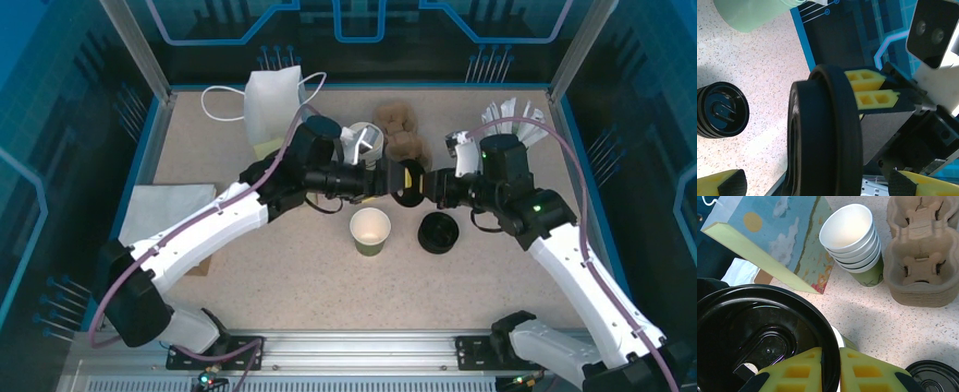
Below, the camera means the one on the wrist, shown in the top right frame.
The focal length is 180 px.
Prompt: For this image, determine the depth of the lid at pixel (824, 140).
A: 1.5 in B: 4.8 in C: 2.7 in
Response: C

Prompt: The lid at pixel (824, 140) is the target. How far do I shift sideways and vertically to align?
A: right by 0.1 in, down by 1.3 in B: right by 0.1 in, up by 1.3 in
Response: B

